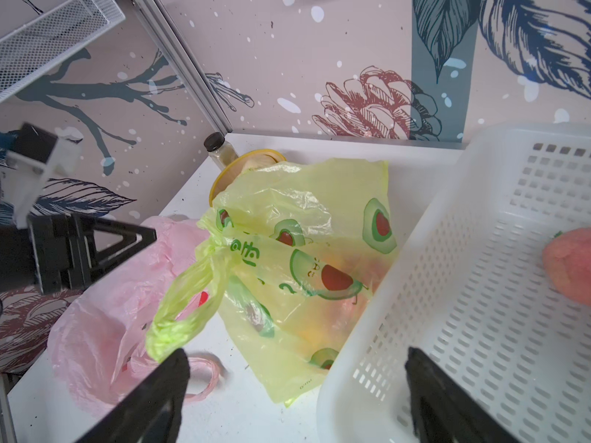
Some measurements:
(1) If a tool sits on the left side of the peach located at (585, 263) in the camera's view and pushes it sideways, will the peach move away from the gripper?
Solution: Yes
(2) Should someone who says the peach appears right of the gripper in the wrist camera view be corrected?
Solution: No
